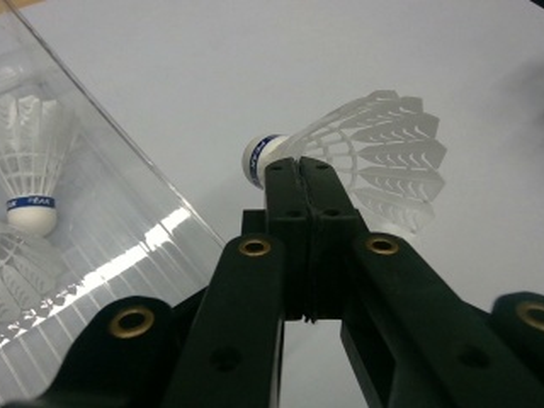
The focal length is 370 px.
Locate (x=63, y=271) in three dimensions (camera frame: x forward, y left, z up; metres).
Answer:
(0.228, 0.130, -0.042)

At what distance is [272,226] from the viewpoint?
0.284ft

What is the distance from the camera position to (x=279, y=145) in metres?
0.152

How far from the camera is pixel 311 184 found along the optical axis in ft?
0.343

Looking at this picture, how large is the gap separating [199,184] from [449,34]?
352 millimetres

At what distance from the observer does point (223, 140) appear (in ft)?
0.978

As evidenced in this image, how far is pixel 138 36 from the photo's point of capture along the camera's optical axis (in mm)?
344

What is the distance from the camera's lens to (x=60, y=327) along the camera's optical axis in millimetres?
212

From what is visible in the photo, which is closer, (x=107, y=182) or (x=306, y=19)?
(x=107, y=182)

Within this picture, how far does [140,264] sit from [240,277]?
7.37 inches

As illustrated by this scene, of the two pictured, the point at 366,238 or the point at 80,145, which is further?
the point at 80,145

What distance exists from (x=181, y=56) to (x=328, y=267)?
12.16 inches

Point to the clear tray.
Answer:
(157, 211)

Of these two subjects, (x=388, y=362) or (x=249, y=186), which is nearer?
(x=388, y=362)

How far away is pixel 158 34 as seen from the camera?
34.9 centimetres

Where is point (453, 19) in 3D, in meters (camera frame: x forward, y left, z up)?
(0.445, -0.219, 0.224)

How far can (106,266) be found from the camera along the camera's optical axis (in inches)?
9.22
